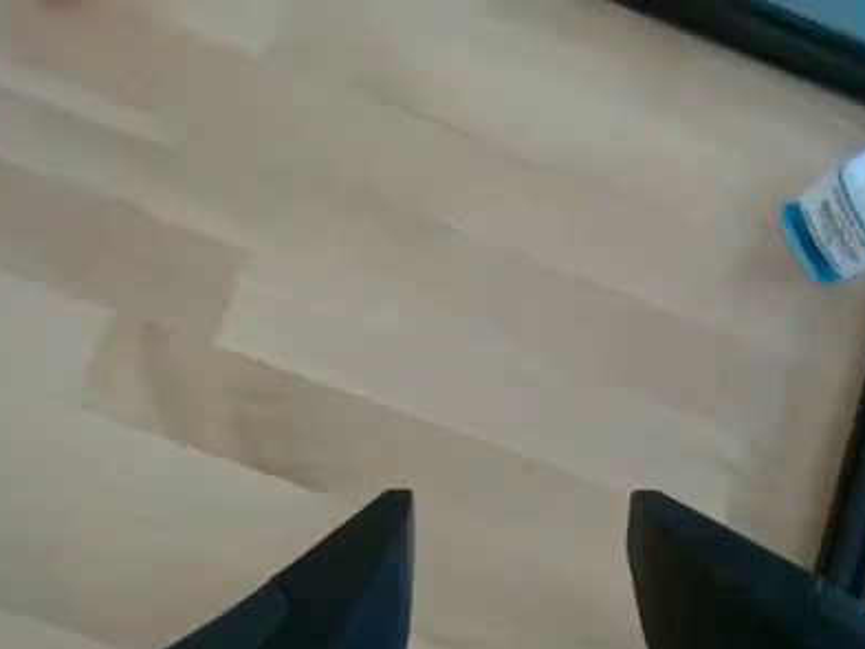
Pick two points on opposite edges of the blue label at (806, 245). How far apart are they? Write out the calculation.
Physical span: about 4.5 cm
Edges: (783, 207), (828, 283)
Apparent span = sqrt((828 - 783)^2 + (283 - 207)^2) = 88 px
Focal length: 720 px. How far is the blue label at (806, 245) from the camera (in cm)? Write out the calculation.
Depth = focal length * physical span / apparent span = 720 * 4.5 / 88 = 36.8 cm
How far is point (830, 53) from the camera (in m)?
0.37
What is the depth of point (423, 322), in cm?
34.7
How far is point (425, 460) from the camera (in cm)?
34.0
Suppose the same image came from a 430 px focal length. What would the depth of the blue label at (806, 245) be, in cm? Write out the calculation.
Depth = focal length * physical span / apparent span = 430 * 4.5 / 88 = 22.0 cm
